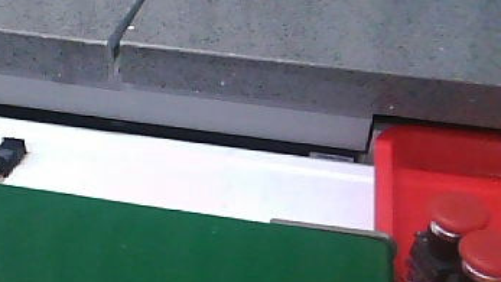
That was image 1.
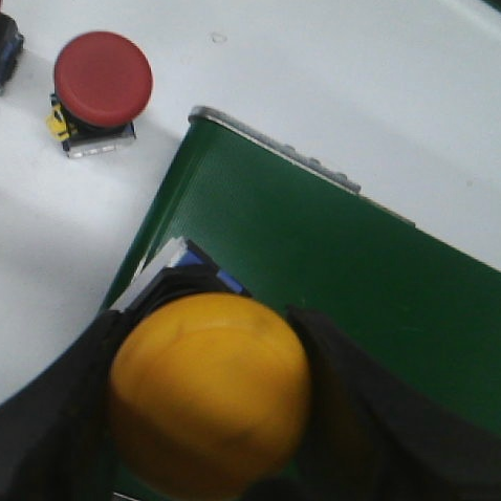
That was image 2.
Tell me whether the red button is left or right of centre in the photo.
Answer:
Left.
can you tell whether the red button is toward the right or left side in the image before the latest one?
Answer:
Right.
